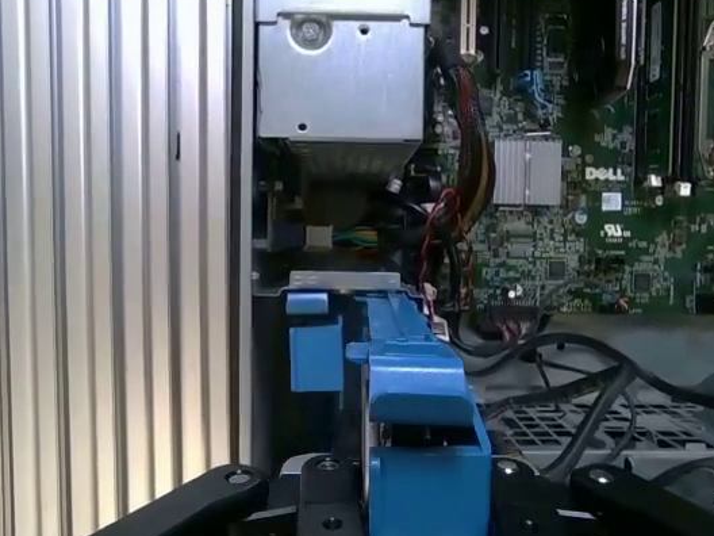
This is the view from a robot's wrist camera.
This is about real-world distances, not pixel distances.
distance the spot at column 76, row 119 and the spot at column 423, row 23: The vector from the spot at column 76, row 119 to the spot at column 423, row 23 has a length of 25.8 cm.
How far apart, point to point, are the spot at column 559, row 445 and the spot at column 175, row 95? From the spot at column 559, row 445 to the spot at column 175, row 95 it is 31.9 cm.
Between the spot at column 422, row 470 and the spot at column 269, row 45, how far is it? distance from the spot at column 269, row 45 to the spot at column 422, row 470 is roughly 16.4 cm
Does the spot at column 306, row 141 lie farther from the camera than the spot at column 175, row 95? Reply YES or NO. NO.
